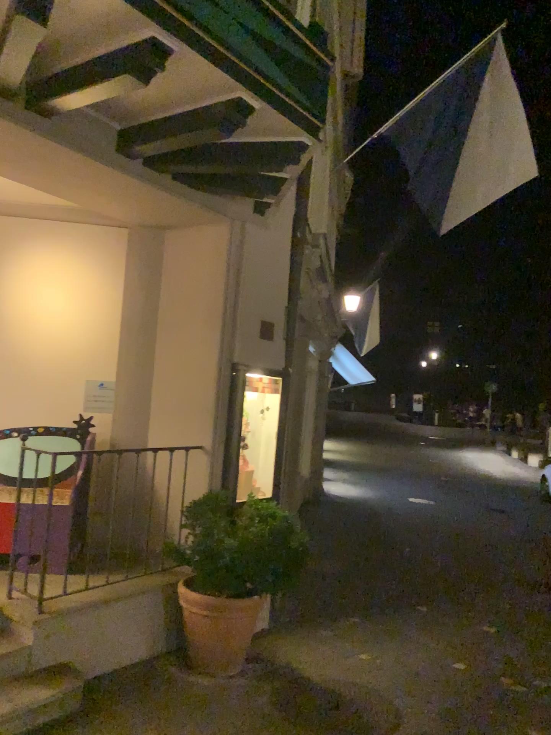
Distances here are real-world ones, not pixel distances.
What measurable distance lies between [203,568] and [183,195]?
2.31 meters

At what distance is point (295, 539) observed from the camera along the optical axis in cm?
373

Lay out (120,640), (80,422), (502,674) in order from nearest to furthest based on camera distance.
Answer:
(120,640)
(502,674)
(80,422)

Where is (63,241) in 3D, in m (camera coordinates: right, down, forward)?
(-1.66, -0.93, 4.79)

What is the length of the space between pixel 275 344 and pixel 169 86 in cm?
223

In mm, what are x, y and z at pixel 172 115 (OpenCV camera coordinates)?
(-511, -1223, 3055)

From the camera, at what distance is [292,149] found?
11.2ft

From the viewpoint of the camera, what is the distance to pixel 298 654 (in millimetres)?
4020

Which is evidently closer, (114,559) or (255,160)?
(255,160)

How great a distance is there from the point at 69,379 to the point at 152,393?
69 cm

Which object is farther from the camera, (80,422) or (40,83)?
(80,422)

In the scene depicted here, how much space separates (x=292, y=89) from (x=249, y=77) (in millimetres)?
361

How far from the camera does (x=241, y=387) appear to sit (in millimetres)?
4363

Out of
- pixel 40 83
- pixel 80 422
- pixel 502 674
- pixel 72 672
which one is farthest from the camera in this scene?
pixel 80 422

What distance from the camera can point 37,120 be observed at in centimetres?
301

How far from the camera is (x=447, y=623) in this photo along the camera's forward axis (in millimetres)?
4867

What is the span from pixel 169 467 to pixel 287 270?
5.72ft

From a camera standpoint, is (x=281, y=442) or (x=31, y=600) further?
(x=281, y=442)

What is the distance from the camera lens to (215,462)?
4.31 m

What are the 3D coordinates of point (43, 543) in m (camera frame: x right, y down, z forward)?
(-1.51, 1.19, 3.99)

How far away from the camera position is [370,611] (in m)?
4.99

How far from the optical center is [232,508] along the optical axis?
3.93 meters

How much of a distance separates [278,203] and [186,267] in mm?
863
